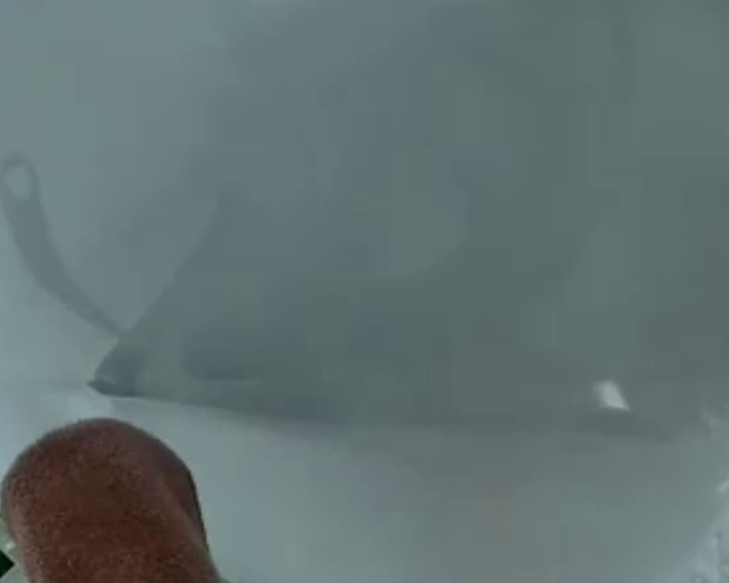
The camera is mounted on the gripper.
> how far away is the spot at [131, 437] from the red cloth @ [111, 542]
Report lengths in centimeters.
2.6
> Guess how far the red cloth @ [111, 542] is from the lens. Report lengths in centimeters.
5.9
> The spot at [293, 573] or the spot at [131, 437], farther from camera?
spot at [293, 573]
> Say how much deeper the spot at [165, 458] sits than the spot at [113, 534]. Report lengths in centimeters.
2.1
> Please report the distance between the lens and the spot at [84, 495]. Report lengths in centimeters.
6.2
